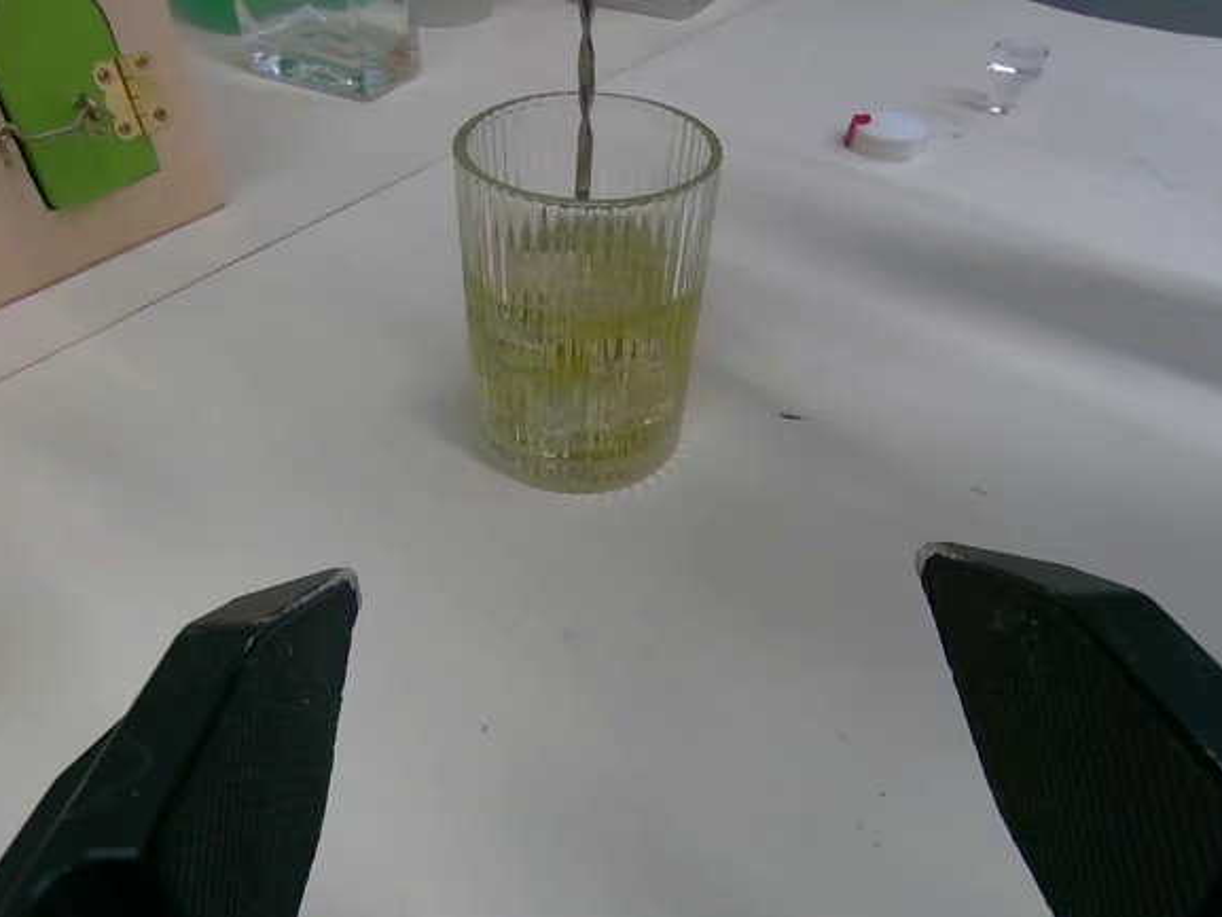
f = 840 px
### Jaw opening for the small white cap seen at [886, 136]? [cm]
3.9 cm, roughly.

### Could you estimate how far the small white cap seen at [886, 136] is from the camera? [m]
0.401 m or so.

